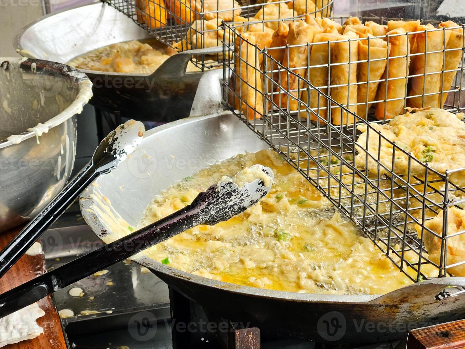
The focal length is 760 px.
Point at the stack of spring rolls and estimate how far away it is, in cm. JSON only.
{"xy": [345, 67], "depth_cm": 109.2}
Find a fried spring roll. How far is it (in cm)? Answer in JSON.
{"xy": [344, 79], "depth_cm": 110.1}
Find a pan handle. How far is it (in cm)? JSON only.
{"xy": [183, 62], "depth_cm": 125.0}
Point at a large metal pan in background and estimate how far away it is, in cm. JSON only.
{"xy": [112, 86], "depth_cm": 130.6}
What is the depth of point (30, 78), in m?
1.078
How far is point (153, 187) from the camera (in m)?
1.063
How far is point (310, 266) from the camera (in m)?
0.907
